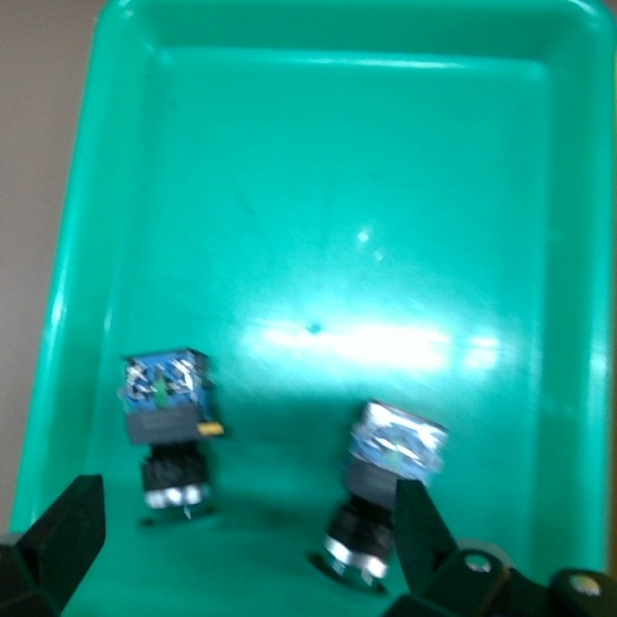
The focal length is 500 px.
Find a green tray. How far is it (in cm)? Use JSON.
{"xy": [351, 198], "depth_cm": 25.1}
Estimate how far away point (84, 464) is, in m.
0.245
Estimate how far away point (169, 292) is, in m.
0.254
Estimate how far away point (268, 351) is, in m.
0.245
